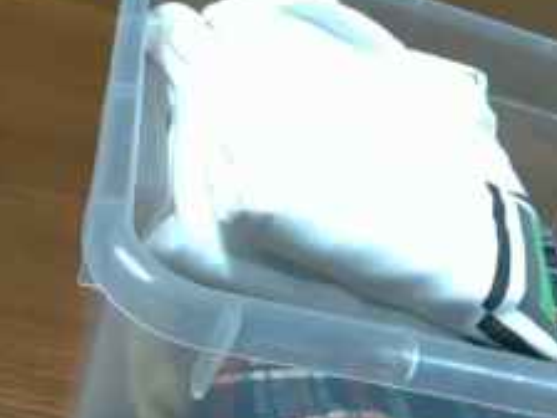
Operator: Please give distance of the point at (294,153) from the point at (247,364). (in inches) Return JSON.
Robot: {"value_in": 4}
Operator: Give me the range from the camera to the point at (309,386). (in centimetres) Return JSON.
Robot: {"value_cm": 19}
